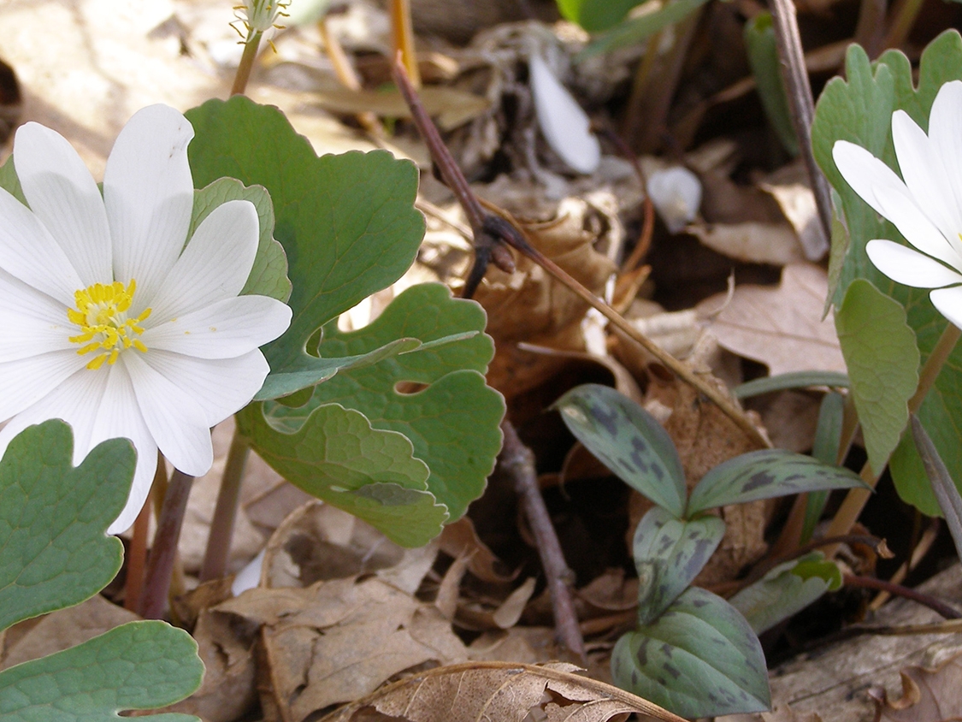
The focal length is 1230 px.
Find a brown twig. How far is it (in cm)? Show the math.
Location: (516, 239)
Opposite edges: (392, 77), (765, 446)
Size in pixels = √((765 - 392)² + (446 - 77)²) = 525 px
Real size ≈ 8.0 cm
Distance = focal length × real size / size in pixels = 1230 × 8.0 / 525 = 18.7 cm
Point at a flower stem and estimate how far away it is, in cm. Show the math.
Location: (914, 403)
Opposite edges: (829, 552), (955, 326)
Size in pixels = √((955 - 829)² + (552 - 326)²) = 259 px
Real size ≈ 3.4 cm
Distance = focal length × real size / size in pixels = 1230 × 3.4 / 259 = 16.1 cm
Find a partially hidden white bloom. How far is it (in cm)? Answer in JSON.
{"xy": [92, 302], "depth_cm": 14.1}
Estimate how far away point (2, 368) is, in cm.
13.7
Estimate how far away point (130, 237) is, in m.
0.14
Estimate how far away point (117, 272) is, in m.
0.14
